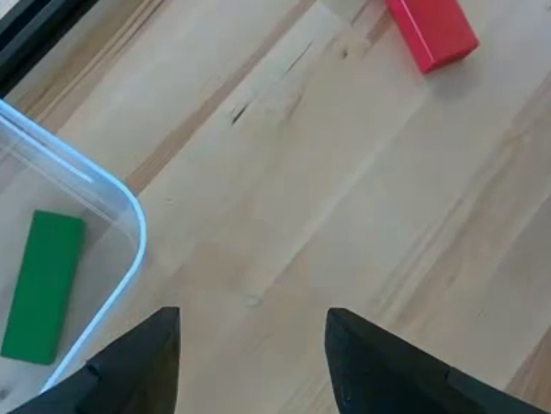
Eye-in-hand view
1. On a centred gripper, which side is a bumper pad against the red cube at 428,13 least needed, right or left?
left
2. In the camera image, which one lacks the other on its right side: the green block at 51,256 or the red cube at 428,13?
the red cube
